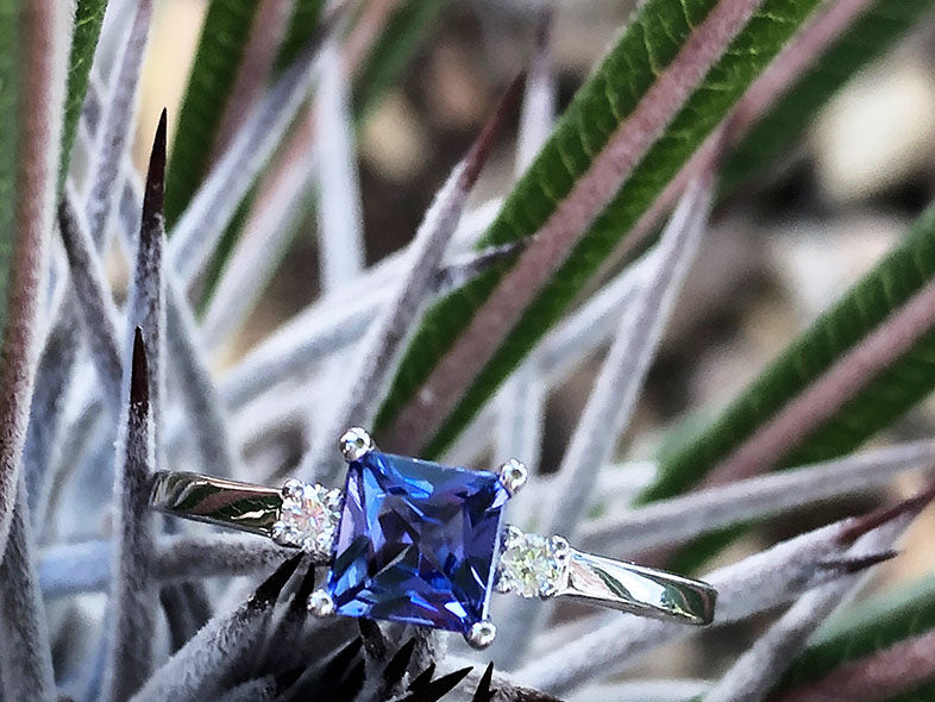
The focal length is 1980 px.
How far does the round diamond at 532,564 lie from the point of view of this shot, in cm?
7.0 cm
Longest side of the silver ring band at 516,553 — how long, in cm?
1.9 cm
